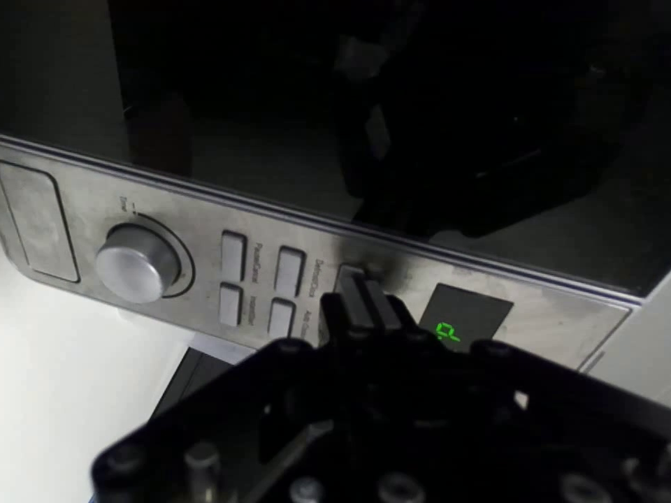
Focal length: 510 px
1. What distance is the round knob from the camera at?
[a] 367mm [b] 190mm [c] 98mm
[b] 190mm
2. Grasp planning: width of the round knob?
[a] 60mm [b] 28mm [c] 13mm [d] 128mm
[b] 28mm
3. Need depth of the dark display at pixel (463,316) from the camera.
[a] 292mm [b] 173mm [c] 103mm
[b] 173mm
